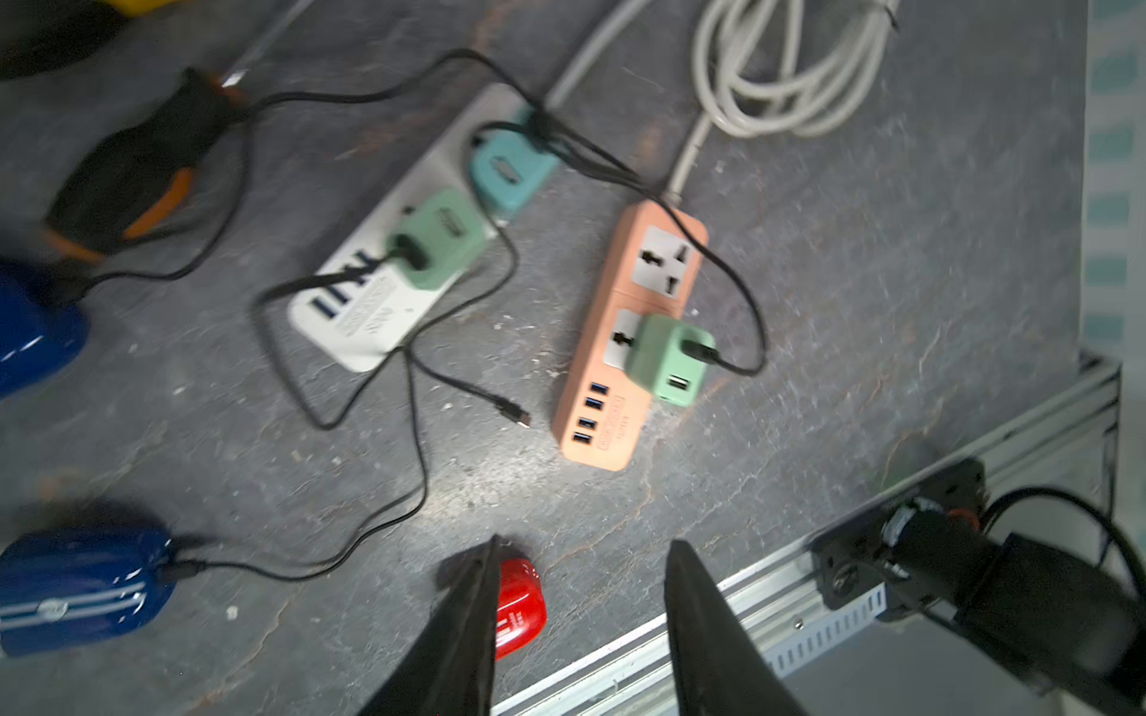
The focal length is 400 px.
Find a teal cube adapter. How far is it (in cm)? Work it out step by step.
Pixel: (666, 371)
Edge pixels: (654, 395), (683, 322)
Span in pixels = √((683 - 654)² + (395 - 322)²) = 79 px
Physical span ≈ 3.8 cm
Distance = focal length × physical span / span in pixels = 400 × 3.8 / 79 = 19.2 cm
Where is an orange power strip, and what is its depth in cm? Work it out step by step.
Pixel: (654, 259)
Edge pixels: (586, 464), (668, 215)
Span in pixels = √((668 - 586)² + (464 - 215)²) = 262 px
Physical span ≈ 15.2 cm
Distance = focal length × physical span / span in pixels = 400 × 15.2 / 262 = 23.2 cm
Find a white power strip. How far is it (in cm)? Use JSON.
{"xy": [356, 319], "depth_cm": 20.5}
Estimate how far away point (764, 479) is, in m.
0.330
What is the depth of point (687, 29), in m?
0.255
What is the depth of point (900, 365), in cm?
35.0
